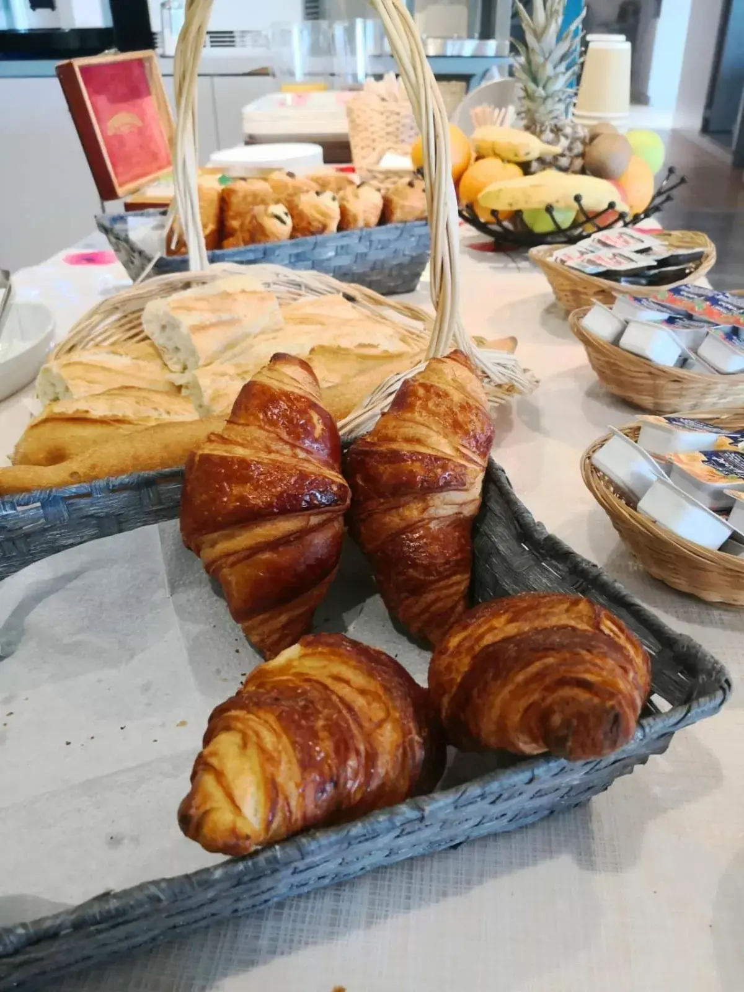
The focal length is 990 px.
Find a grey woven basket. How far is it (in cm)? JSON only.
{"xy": [322, 252], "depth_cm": 97.0}
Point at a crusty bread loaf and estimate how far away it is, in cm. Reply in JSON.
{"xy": [94, 423], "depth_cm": 70.4}
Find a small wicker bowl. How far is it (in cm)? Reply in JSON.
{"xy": [605, 289], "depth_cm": 93.0}
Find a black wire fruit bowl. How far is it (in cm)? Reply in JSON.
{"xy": [580, 221], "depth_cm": 111.0}
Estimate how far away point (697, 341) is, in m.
0.81
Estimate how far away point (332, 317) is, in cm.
82.1
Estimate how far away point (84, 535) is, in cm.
64.4
